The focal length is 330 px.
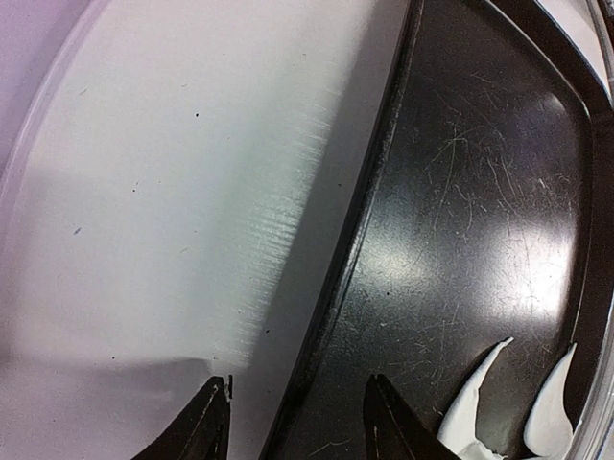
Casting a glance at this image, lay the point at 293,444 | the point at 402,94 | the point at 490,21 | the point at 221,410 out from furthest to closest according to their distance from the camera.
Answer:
the point at 490,21
the point at 402,94
the point at 293,444
the point at 221,410

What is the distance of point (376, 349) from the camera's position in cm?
12.4

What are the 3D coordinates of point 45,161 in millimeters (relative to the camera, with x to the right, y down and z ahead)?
(-88, -22, 89)

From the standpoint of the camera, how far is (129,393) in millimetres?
95

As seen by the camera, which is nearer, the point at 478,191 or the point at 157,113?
the point at 157,113

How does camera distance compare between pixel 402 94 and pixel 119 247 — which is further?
pixel 402 94

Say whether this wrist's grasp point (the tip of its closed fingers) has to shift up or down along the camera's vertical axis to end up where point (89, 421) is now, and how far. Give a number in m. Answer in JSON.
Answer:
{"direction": "down", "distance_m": 0.020}

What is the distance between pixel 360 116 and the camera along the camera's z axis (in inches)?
5.01

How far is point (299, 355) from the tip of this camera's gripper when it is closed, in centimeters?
2.2

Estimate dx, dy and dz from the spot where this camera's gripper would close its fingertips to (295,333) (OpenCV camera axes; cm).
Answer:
(0.0, -1.3, 2.1)

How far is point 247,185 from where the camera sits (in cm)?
11.2

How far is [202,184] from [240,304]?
43mm

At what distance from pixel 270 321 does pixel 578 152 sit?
262 mm

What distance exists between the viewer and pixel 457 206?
14.0 cm

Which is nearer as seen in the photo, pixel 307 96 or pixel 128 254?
pixel 128 254

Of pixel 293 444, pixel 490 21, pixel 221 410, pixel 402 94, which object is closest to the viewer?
pixel 221 410

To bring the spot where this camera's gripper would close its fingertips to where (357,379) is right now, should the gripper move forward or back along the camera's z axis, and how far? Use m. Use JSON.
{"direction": "forward", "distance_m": 0.027}

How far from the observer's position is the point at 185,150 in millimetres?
106

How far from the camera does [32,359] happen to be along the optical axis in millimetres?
84

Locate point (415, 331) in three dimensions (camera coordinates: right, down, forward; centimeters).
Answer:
(5.1, 4.6, 13.0)

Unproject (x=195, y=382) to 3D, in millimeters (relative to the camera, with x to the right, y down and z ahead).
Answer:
(-36, 56, 102)

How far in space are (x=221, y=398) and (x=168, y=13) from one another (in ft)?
0.460

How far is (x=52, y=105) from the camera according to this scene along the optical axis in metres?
0.089

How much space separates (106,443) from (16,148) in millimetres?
114

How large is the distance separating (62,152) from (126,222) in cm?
3.5

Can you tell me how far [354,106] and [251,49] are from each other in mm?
48

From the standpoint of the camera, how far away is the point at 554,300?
16.7 centimetres
